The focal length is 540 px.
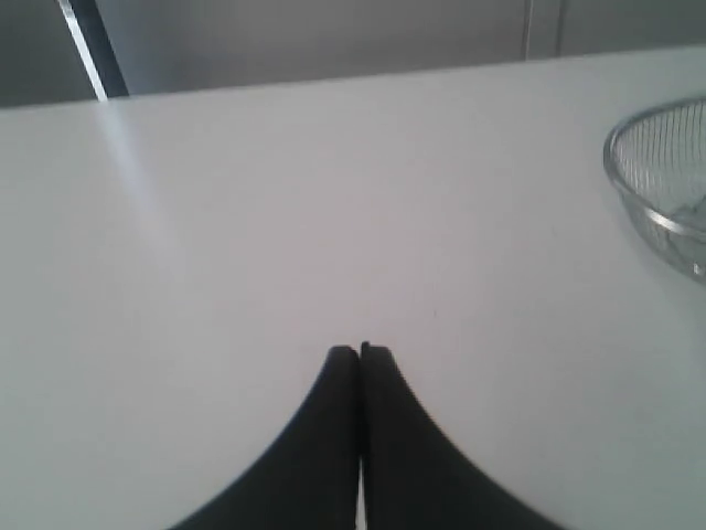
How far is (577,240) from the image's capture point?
411 mm

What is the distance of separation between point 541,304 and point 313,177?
25.2 centimetres

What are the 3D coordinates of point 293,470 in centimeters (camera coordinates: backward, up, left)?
(-7.2, -3.0, 0.8)

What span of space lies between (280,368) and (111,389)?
102mm

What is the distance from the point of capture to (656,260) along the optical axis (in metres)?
0.386

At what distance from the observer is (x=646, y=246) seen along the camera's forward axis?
15.73 inches

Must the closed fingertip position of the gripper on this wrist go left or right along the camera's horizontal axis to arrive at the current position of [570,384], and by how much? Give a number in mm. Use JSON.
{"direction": "right", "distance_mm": 121}

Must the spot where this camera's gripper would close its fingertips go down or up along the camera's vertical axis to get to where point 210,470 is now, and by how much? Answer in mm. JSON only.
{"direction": "down", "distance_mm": 87}

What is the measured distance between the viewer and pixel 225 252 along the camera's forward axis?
436 mm

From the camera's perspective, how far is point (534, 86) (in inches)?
25.53

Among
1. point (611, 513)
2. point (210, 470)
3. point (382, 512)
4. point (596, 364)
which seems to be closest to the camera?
point (382, 512)

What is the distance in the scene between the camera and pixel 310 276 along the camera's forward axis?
40.2 cm

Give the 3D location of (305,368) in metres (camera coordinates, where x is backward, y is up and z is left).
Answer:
(-0.332, -0.078, 0.028)

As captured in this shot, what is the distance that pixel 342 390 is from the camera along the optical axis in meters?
0.095

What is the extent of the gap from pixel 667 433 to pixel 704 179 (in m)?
0.237

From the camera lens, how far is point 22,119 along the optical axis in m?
0.687

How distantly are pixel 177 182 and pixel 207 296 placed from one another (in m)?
0.181

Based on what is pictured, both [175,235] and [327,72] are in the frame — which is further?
[327,72]

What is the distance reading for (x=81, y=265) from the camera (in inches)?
17.18

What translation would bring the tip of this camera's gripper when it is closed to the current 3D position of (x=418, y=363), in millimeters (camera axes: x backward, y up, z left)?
(-207, -42, -39)

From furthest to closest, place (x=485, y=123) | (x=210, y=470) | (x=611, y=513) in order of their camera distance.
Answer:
(x=485, y=123) > (x=210, y=470) > (x=611, y=513)

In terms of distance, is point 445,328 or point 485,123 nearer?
point 445,328

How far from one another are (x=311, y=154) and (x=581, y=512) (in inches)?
15.99

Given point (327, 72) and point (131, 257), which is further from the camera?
point (327, 72)

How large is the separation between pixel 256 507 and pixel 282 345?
0.289m

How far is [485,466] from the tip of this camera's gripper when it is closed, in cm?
18.3

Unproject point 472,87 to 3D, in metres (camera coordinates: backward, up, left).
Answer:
(-0.662, 0.186, -0.147)
